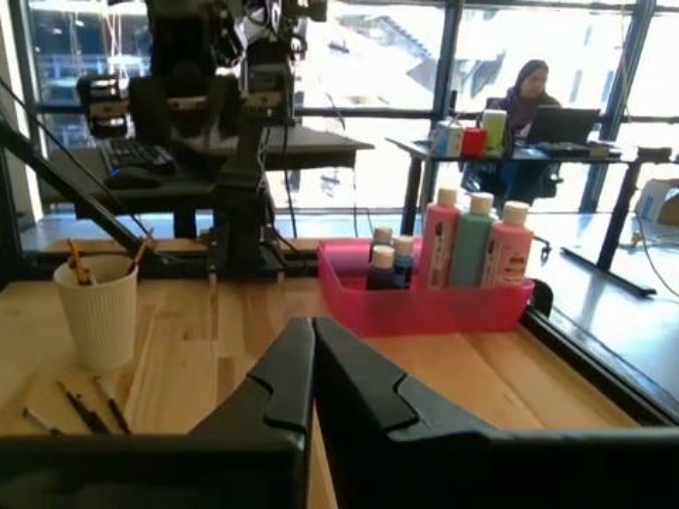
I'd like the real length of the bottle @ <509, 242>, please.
0.105 m
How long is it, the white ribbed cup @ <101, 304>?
0.125 m
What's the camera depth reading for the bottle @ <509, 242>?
0.552 m
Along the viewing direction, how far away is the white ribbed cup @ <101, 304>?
0.454 m
